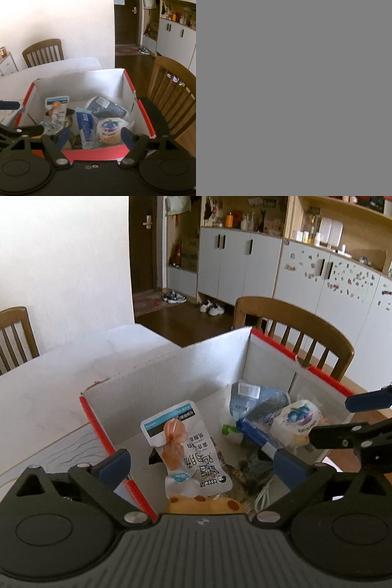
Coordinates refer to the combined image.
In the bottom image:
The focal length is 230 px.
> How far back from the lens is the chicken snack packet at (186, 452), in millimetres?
Approximately 234 mm.
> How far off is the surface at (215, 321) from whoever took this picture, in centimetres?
Approximately 232.6 cm.
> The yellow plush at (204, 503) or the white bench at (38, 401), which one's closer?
The yellow plush.
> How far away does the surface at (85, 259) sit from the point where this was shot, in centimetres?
Approximately 89.8 cm.
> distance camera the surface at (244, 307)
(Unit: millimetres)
Approximately 756 mm.
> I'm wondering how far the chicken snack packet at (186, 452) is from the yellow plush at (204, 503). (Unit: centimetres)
Approximately 6.4 cm.
